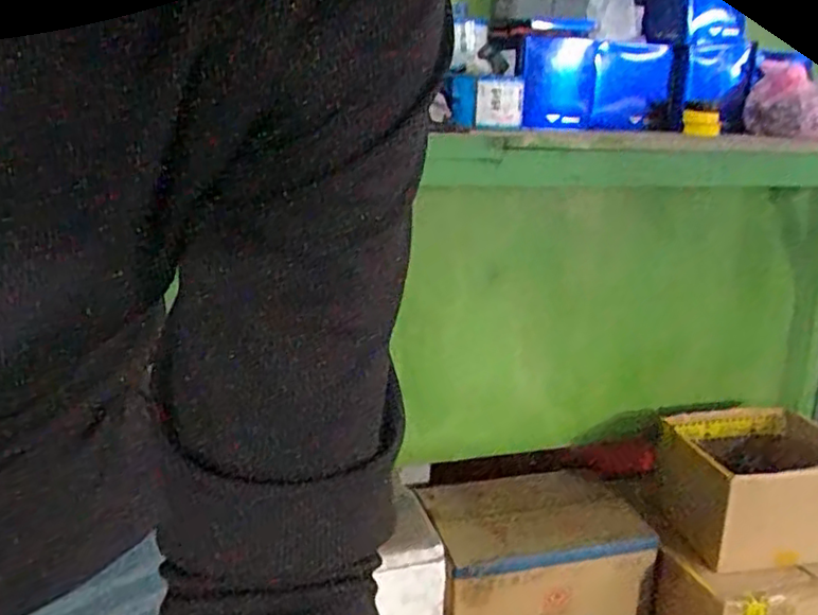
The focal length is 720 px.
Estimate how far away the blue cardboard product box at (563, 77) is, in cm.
111.8
